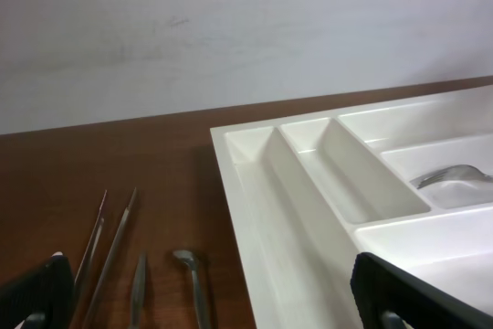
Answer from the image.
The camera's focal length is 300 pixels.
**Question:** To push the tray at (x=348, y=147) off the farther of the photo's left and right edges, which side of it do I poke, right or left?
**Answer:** right

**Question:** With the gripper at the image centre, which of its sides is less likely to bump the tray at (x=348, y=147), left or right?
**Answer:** left

